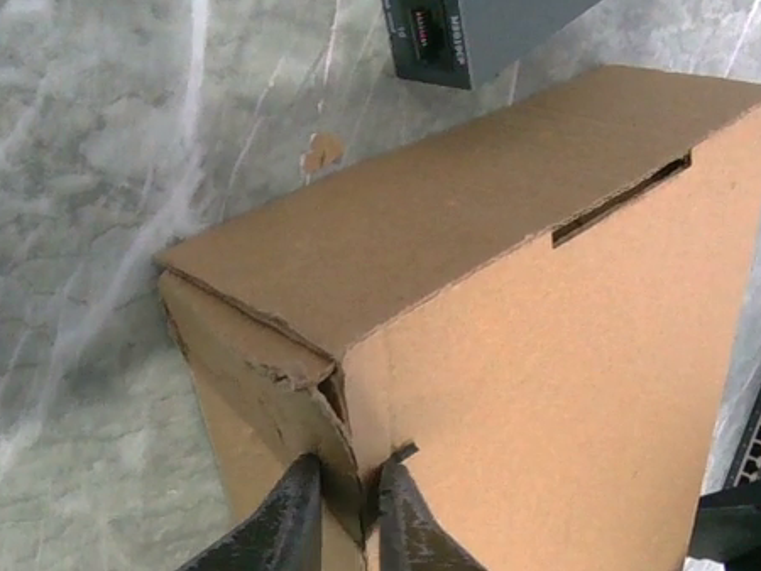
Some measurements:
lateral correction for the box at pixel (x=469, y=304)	right
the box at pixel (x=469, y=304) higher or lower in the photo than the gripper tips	higher
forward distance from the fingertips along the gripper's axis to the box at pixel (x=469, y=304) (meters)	0.02
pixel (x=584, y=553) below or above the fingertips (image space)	below
